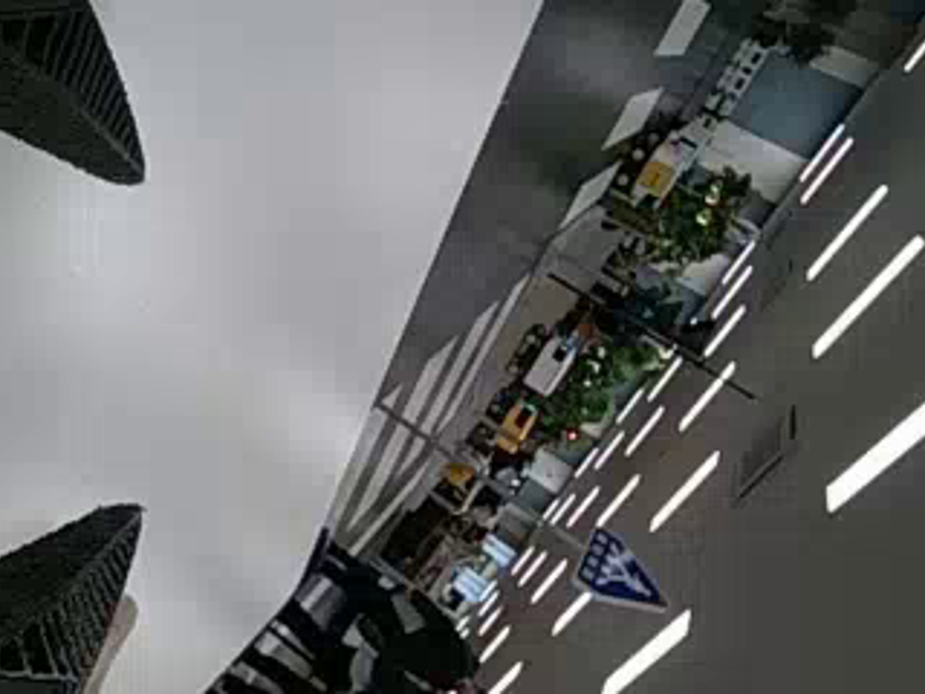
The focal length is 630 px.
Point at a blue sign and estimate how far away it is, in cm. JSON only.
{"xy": [611, 573], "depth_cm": 323.7}
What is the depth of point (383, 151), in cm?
38.5
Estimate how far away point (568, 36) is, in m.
3.35
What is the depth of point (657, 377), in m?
7.88
